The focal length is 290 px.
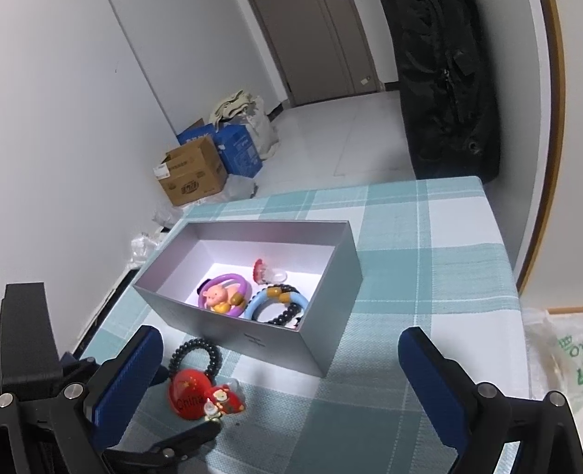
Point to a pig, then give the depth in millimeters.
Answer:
[223, 292], 256 millimeters

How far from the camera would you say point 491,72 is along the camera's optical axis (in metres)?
0.311

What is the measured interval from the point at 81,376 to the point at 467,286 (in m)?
0.305

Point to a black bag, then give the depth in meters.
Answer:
(443,61), 0.308 meters

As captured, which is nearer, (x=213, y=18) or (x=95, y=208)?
(x=95, y=208)

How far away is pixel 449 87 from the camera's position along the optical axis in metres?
0.331

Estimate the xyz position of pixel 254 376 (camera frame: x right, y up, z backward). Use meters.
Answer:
(-0.028, -0.106, -0.199)

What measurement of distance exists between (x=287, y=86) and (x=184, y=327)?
258.1cm

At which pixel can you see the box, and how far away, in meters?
(335, 290), 0.186 meters

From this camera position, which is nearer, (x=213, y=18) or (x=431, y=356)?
(x=431, y=356)

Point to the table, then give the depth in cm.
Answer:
(437, 247), 23.6 cm

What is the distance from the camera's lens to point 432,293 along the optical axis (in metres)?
0.202

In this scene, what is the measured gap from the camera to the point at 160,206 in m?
1.268

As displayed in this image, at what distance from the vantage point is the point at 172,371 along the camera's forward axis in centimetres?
21.8

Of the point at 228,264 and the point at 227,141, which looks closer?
the point at 228,264

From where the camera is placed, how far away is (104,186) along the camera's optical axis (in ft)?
3.242

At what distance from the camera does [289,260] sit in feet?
0.866

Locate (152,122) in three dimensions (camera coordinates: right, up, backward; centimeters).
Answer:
(-66.9, 56.3, -120.0)

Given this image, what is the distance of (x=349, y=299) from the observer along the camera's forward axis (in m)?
0.213

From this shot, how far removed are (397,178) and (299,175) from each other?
19.25 inches

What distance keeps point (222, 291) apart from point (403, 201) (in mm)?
215

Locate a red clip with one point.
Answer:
[261,269]

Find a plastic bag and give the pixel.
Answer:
(578,360)
